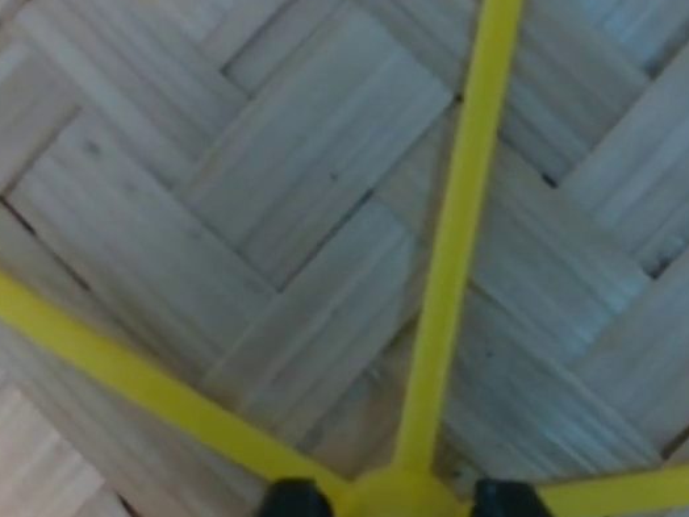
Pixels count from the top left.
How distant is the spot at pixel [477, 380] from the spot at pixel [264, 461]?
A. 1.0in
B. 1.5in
A.
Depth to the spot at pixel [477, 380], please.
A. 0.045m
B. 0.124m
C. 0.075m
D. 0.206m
B.
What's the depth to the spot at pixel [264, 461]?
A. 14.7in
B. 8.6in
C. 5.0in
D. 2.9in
C.
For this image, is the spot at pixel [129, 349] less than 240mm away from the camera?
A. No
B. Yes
B.
